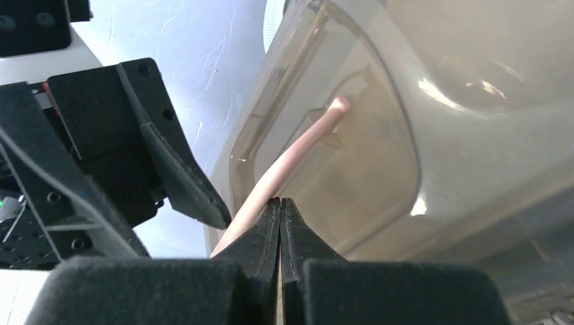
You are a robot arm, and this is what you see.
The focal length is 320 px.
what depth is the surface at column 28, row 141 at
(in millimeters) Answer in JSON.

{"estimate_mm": 149}

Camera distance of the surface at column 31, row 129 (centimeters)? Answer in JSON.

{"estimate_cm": 15.2}

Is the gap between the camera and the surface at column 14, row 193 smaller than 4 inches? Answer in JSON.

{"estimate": false}

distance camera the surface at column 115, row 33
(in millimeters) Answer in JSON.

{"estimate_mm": 550}

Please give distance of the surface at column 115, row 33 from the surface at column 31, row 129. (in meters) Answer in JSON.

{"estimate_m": 0.484}

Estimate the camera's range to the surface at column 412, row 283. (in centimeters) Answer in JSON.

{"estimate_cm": 3.2}

